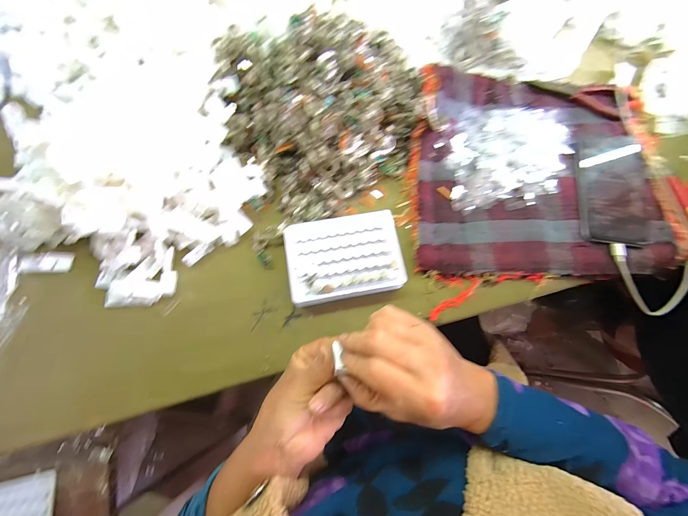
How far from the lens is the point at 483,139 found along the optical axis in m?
0.40

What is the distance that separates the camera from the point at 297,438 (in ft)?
0.81

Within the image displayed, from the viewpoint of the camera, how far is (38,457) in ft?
1.07

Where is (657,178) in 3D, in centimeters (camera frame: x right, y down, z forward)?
(42.0, -10.6, 38.8)

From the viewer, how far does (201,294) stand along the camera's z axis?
35.8 centimetres

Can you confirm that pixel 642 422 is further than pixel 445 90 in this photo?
Yes

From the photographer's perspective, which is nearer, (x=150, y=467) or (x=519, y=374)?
(x=519, y=374)

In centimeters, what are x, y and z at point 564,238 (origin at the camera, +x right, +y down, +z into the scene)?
(27.5, -2.4, 36.1)

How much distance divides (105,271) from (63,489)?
0.796 ft

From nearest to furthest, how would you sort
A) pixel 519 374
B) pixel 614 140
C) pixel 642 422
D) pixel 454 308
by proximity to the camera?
pixel 454 308, pixel 614 140, pixel 519 374, pixel 642 422

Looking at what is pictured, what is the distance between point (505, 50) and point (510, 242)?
0.968 ft

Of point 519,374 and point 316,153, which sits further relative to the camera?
point 519,374

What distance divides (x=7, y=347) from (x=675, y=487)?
2.130ft

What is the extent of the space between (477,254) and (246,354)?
298 mm

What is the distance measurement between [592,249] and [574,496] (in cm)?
27.3

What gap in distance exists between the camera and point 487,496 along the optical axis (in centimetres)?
21.2

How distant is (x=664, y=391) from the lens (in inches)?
21.52

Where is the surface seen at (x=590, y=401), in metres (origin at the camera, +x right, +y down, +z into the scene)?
(0.849, 0.494, 0.994)

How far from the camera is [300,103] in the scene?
0.34 m

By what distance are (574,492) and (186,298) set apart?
1.326ft

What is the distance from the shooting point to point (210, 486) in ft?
0.88

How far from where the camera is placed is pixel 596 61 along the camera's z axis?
47.7 cm

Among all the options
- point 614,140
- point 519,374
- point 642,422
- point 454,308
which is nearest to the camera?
point 454,308
